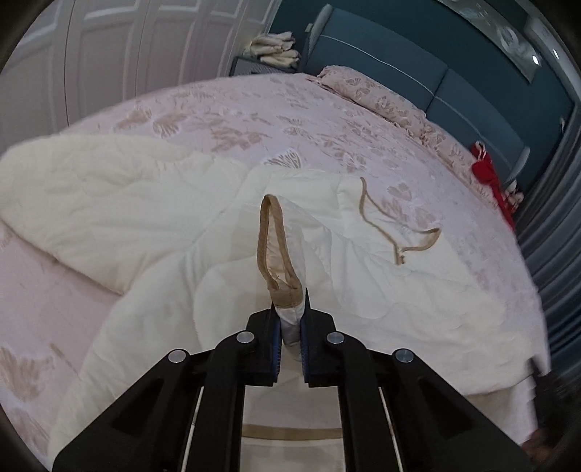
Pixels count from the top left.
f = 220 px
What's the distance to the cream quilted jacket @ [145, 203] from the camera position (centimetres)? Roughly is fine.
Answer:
around 18 centimetres
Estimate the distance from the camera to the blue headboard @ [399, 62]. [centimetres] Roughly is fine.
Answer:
around 102 centimetres
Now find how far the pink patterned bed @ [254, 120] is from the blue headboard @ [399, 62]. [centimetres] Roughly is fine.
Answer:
around 135 centimetres
